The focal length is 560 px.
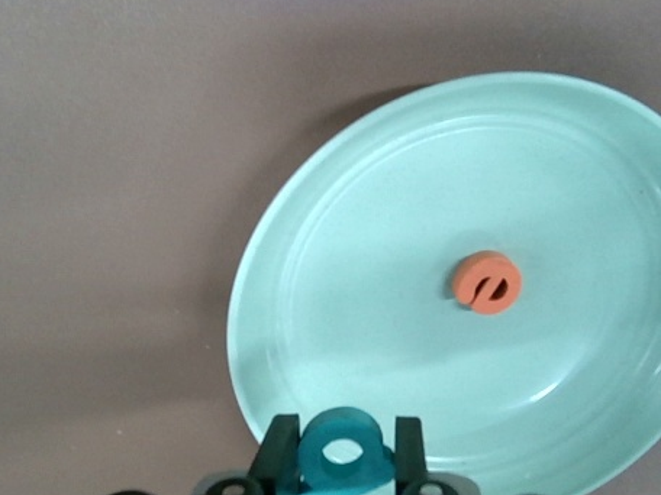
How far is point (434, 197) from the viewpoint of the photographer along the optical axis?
0.21 metres

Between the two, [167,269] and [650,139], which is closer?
[650,139]

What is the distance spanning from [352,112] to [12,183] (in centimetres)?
12.2

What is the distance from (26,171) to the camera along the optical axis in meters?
0.20

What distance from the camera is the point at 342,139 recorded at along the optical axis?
0.18 metres

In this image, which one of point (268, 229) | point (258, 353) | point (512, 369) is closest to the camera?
point (268, 229)

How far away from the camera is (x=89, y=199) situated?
209 mm

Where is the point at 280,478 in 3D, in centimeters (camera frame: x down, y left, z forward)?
(5.4, 1.2, 13.3)

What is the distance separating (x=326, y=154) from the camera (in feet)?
0.58

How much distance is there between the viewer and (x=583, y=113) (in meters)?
0.19

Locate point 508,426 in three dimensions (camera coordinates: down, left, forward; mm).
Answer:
(83, -82, 252)

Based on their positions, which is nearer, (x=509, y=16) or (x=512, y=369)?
(x=509, y=16)

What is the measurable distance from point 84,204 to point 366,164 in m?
0.10

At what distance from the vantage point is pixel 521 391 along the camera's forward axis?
0.808ft

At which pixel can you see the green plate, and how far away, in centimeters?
(354, 258), 21.6 centimeters

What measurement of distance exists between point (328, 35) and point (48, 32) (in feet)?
0.29

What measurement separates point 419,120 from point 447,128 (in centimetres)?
1.2

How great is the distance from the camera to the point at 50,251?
216 mm
